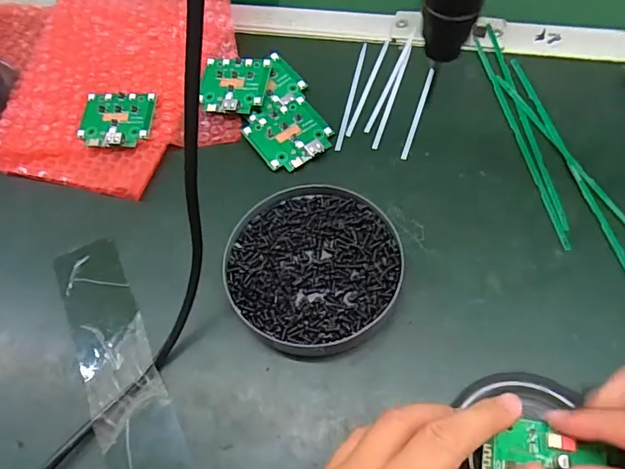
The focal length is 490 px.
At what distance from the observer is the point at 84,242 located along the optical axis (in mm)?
357

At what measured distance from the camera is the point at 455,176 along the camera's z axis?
358 mm

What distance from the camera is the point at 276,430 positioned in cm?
28.0

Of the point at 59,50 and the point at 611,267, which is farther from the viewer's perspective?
the point at 59,50

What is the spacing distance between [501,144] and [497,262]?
102mm

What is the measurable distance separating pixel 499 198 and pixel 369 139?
109mm

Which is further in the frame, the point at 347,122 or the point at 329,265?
the point at 347,122

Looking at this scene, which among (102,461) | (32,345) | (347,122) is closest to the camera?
(102,461)

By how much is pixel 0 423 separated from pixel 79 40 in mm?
315

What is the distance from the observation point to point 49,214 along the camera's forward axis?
370 mm

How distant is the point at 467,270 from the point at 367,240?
0.069 m

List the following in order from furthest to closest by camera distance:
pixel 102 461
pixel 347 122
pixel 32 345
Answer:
pixel 347 122, pixel 32 345, pixel 102 461

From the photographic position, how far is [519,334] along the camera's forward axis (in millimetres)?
297

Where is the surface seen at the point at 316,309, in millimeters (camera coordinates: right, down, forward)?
(3, 46, 299)

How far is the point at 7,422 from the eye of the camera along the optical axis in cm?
29.2

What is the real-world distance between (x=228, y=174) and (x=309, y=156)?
0.209ft

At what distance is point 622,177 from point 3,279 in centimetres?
44.8

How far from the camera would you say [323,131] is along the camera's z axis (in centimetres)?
38.5

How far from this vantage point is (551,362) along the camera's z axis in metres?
0.287

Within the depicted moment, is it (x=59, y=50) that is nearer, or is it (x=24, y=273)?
(x=24, y=273)

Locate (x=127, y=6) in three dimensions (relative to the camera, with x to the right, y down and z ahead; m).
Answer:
(-0.170, -0.209, 0.445)

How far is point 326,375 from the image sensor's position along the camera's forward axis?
291 millimetres

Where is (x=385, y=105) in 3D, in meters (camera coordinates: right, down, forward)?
(0.061, -0.106, 0.400)
